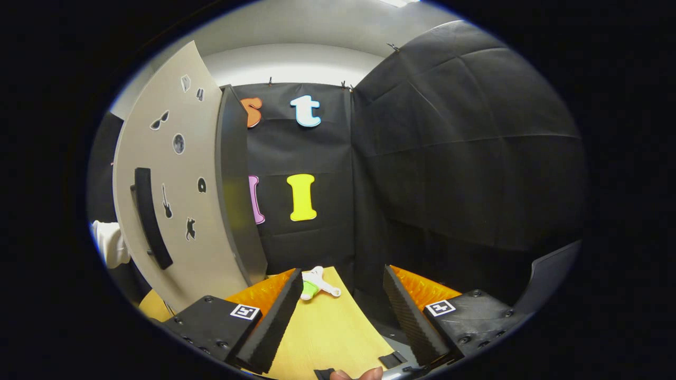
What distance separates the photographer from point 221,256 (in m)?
0.33

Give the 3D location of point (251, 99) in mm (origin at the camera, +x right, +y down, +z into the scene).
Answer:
(-563, -692, 828)

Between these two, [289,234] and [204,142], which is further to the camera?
[289,234]

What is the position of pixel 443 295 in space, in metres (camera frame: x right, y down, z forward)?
(0.068, 0.075, 0.075)

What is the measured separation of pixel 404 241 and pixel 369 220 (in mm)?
322

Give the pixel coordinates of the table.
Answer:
(327, 333)

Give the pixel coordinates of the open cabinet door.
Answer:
(179, 211)

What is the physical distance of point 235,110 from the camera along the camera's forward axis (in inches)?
18.98

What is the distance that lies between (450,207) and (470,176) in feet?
0.46

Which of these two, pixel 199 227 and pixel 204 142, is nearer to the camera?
pixel 199 227

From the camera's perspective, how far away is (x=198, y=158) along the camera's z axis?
0.936 ft

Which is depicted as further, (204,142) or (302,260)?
(302,260)

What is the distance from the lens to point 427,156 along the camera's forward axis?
55.6 cm

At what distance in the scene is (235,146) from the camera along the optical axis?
523mm

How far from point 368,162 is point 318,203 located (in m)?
0.42

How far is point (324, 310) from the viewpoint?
1.680 feet

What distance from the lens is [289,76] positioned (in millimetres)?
929

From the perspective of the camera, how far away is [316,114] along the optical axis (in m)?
1.01

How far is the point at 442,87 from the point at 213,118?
0.77 metres
